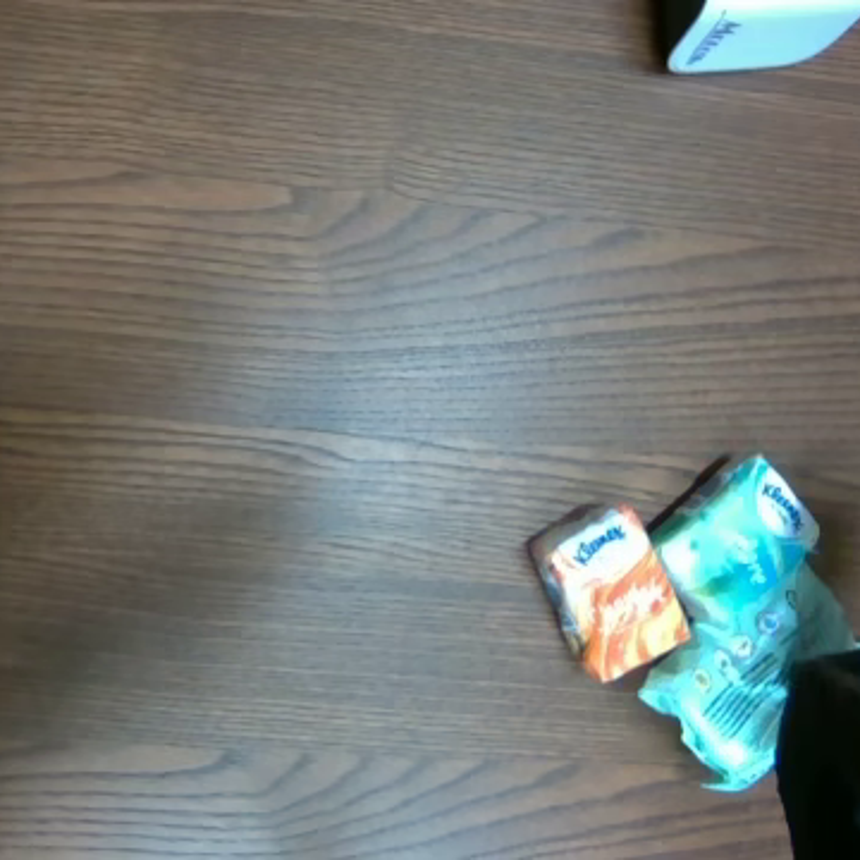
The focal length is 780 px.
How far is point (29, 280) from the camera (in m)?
0.38
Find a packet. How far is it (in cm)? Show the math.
Position in the image: (612, 596)
Edges: (574, 515), (641, 662)
Size in pixels = sqrt((641 - 574)**2 + (662 - 515)**2) = 162 px
Actual size ~ 7.8 cm
Depth = focal length * actual size / size in pixels = 780 * 7.8 / 162 = 37.6 cm
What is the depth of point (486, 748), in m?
0.40
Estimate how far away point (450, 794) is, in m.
0.40
